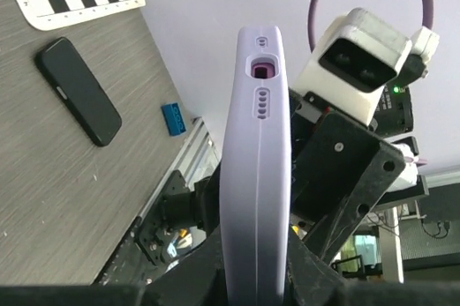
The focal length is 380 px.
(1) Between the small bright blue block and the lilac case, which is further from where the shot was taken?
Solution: the small bright blue block
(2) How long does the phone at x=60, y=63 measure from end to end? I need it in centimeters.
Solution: approx. 15.0 cm
